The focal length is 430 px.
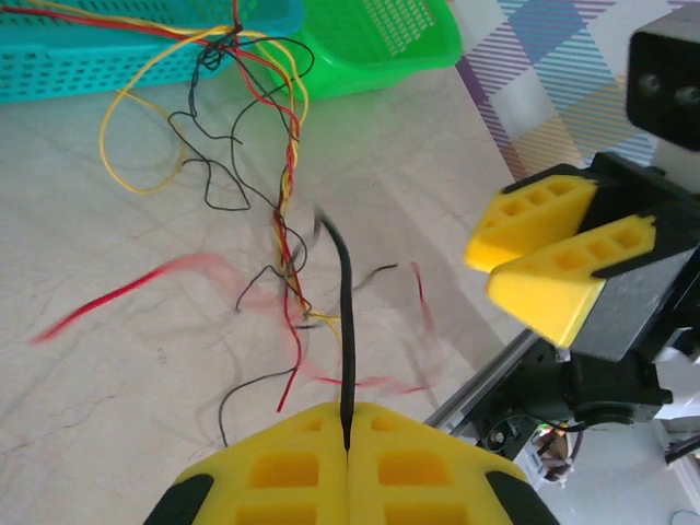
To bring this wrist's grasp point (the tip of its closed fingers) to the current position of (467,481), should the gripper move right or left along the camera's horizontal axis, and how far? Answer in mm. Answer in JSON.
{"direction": "right", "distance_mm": 17}

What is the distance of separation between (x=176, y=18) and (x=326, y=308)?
306mm

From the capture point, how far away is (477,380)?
1.578 feet

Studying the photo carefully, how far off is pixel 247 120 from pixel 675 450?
0.796 metres

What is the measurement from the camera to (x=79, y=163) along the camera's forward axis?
12.37 inches

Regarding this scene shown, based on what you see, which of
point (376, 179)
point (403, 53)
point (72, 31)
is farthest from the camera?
point (403, 53)

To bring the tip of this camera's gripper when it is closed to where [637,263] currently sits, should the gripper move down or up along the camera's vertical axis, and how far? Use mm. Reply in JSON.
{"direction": "up", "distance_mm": 35}

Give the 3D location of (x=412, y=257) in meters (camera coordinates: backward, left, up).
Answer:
(-0.487, -0.078, 0.007)

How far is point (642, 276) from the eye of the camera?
0.486 ft

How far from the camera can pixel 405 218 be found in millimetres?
502

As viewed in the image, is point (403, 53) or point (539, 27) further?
point (539, 27)

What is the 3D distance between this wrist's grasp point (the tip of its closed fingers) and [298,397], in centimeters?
27.4

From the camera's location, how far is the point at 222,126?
15.64 inches

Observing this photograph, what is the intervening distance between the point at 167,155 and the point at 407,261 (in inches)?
10.44

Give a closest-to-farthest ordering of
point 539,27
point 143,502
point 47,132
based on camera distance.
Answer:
point 143,502, point 47,132, point 539,27

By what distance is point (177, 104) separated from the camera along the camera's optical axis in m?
0.377

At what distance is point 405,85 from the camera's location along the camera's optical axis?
59.1 cm

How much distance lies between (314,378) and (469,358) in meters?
0.207

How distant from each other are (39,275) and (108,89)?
0.156m

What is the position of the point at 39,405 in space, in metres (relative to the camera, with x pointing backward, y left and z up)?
(-0.257, 0.184, -0.085)

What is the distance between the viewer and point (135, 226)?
12.70 inches

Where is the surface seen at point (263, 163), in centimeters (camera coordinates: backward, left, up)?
(-41.1, 7.7, 9.6)

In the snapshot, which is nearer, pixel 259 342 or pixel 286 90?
pixel 259 342

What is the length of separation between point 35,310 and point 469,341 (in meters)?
0.414

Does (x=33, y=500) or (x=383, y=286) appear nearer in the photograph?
(x=33, y=500)

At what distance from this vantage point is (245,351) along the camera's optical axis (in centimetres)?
34.1

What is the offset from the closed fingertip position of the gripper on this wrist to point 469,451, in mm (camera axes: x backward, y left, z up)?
(24, -20, 5)
